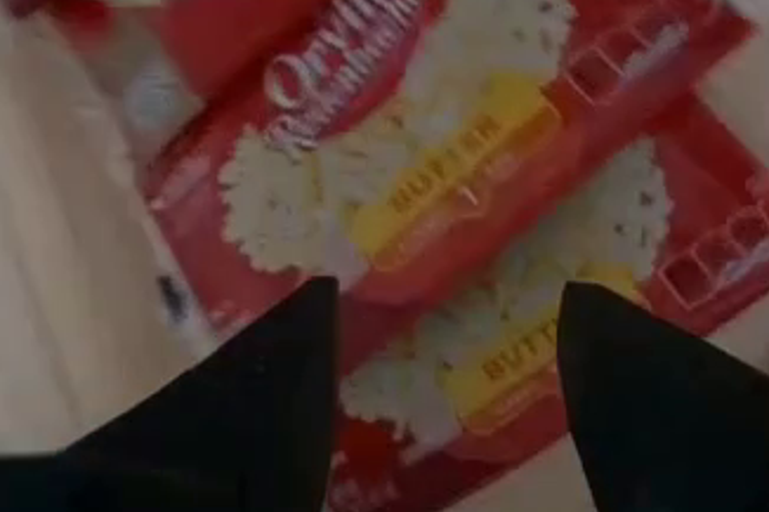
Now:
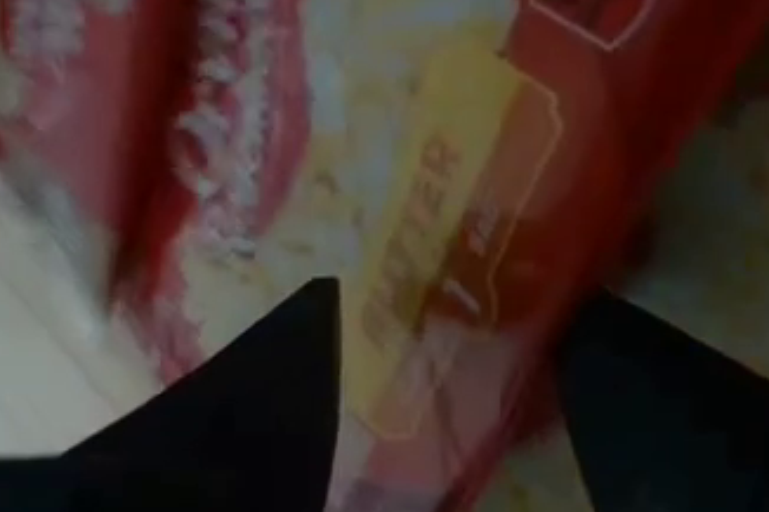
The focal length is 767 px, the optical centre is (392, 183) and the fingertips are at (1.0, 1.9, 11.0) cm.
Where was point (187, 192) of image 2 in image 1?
[267, 102]
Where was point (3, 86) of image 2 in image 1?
out of view
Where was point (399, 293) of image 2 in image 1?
[427, 187]
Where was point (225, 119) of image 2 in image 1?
[325, 68]
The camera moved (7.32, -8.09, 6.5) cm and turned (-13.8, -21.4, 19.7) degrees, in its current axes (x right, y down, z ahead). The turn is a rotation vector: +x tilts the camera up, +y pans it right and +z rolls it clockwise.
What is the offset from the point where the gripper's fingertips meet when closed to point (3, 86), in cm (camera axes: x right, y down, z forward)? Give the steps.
Same point in image 1: out of view, so can't triangulate
Estimated depth ≈ 16.2 cm
Right of the camera = (x - centre x) × depth / focal length = (3 - 392) × 16.2 / 767 = -8.2 cm
Down from the camera = (y - centre y) × depth / focal length = (86 - 183) × 16.2 / 767 = -2.0 cm
From the fingertips = (right, down, depth) - fingertips = (-8.2, -2.0, 16.2) - (1.0, 1.9, 11.0) = (-9.2, -3.9, 5.2) cm
Would the fingertips close on that exact spot? no
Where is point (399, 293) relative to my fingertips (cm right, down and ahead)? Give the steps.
Same point in image 1: (427, 187)
Lens distortion: small
With the camera's turn undone = (427, 187) rotated by (13.8, 21.4, -19.7) degrees = (700, -76)
Parallax in y = -76 - 293 = -369 px
Pixels from centre = -76 - 183 = -259 px
Depth = (focal length × move down - pixels from centre × move ahead) / parallax = (767 × (-8.09) - (-259) × 6.5) / (-369) = (-6205.03 - (-1683.5)) / (-369) = -4521.53 / (-369) = 12.3 cm
Right of the camera = (x - centre x) × depth / focal length = (399 - 392) × 12.3 / 767 = 0.1 cm
Down from the camera = (y - centre y) × depth / focal length = (293 - 183) × 12.3 / 767 = 1.8 cm
From the fingertips = (right, down, depth) - fingertips = (0.1, 1.8, 12.3) - (1.0, 1.9, 11.0) = (-0.9, -0.1, 1.3) cm
Would the fingertips close on that exact spot? maybe
